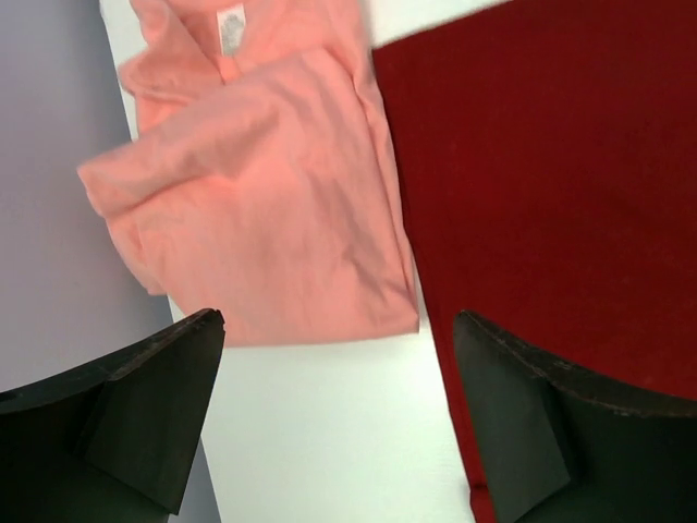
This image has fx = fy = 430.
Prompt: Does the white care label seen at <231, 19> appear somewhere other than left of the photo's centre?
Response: no

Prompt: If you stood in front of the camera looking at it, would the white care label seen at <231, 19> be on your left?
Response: no

